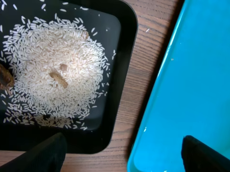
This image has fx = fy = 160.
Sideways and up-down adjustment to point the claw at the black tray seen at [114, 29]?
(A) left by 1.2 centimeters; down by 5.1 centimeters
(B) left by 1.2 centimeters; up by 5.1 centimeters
(B) left by 1.2 centimeters; up by 5.1 centimeters

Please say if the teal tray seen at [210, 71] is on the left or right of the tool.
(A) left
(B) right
(B) right

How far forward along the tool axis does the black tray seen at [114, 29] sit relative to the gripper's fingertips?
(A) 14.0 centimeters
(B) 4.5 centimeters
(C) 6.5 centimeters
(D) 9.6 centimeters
(A) 14.0 centimeters

